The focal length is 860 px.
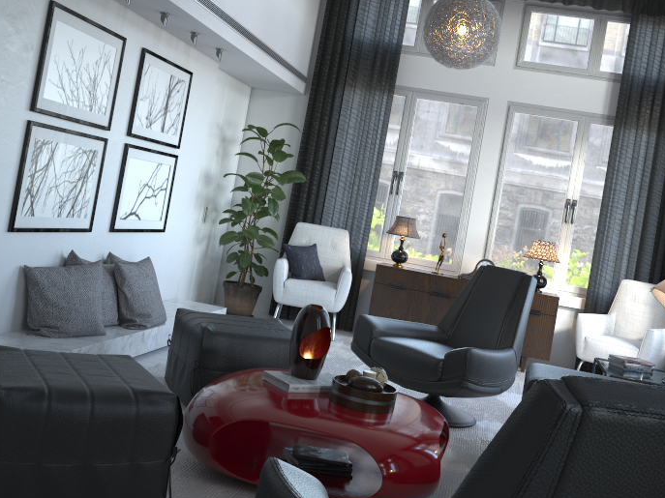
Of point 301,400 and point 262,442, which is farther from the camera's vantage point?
point 262,442

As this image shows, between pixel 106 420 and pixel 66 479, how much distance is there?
0.61 feet

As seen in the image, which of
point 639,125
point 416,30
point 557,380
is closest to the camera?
point 557,380

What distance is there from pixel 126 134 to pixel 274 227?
2531mm

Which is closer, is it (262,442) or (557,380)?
(557,380)

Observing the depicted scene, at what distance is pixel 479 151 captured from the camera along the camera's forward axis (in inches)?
276

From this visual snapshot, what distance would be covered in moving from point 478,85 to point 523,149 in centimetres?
64

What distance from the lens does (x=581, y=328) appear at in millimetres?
6229

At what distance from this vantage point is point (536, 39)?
691cm

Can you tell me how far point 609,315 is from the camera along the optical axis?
6.55 m

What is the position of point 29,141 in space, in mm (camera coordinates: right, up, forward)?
(-1399, 497, 3954)

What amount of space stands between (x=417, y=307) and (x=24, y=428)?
14.7 ft

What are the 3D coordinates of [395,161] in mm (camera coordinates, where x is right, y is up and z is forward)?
(526, 728, 7124)

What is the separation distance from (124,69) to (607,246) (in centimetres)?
395

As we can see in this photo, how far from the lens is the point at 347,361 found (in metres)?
5.71

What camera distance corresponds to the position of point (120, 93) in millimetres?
4781

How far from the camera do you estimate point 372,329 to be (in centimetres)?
460

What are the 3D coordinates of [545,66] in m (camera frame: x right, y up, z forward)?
(1.74, 1.49, 6.87)

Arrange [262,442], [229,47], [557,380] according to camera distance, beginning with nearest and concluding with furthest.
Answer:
[557,380]
[262,442]
[229,47]

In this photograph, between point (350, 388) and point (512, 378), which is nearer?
point (350, 388)

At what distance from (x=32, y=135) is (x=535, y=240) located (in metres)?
3.93

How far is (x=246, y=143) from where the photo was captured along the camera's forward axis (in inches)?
290

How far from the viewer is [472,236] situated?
7019 mm
